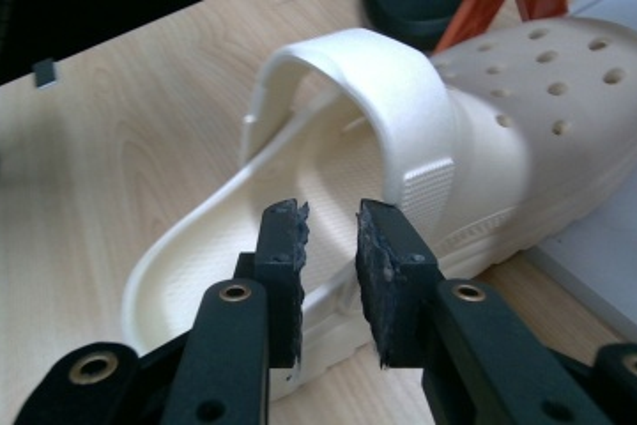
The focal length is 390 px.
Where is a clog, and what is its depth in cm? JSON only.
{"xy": [492, 133], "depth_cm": 14.3}
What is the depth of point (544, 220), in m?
0.174
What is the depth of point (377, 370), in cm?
17.6
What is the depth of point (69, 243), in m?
0.249
